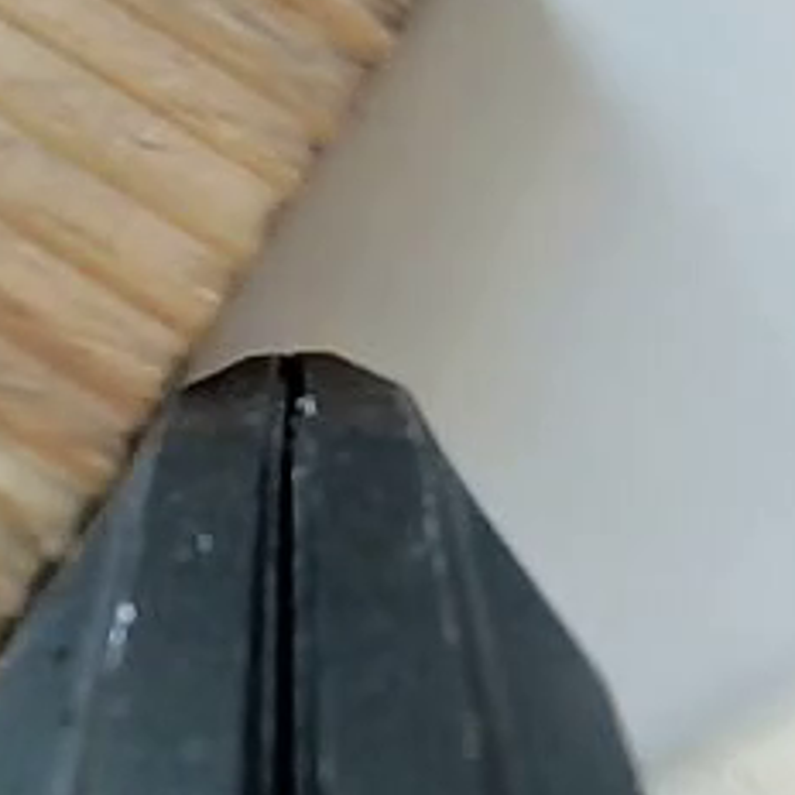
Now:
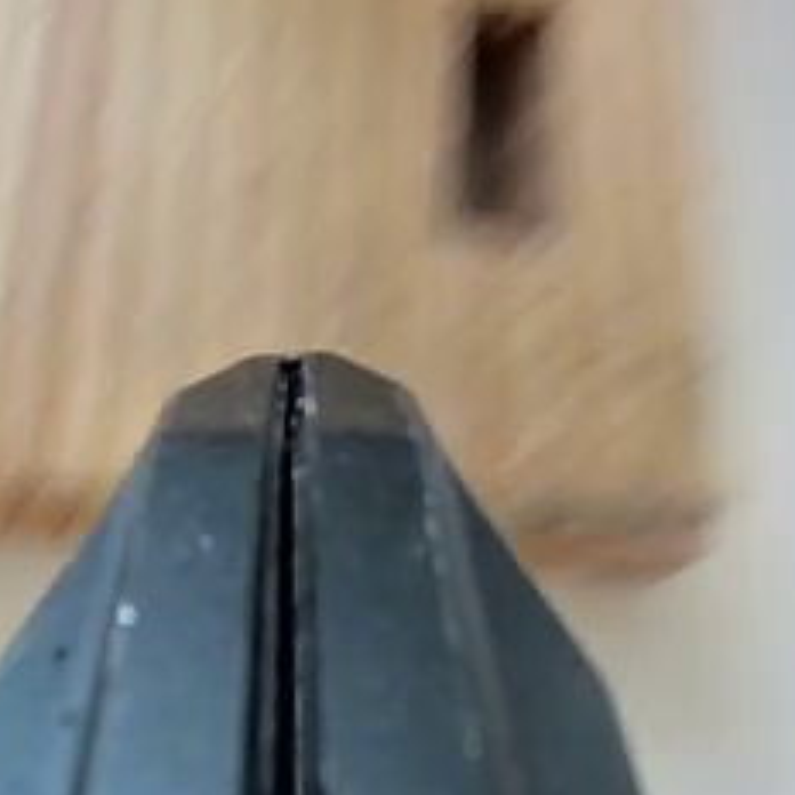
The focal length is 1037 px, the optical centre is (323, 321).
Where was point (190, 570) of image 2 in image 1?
on the gripper
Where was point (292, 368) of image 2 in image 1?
on the gripper
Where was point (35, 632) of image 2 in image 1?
on the gripper
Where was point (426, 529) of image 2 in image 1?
on the gripper
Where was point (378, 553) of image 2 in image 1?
on the gripper
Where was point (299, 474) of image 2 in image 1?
on the gripper
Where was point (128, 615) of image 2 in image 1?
on the gripper
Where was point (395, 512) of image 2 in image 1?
on the gripper
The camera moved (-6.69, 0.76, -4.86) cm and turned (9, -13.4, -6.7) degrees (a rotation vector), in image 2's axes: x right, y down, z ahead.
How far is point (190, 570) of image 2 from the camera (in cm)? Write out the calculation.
In image 1: it moves with the camera, so can't triangulate
Estimated depth ≈ 6.4 cm
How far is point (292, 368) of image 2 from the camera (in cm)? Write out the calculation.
In image 1: it moves with the camera, so can't triangulate
Estimated depth ≈ 8.7 cm
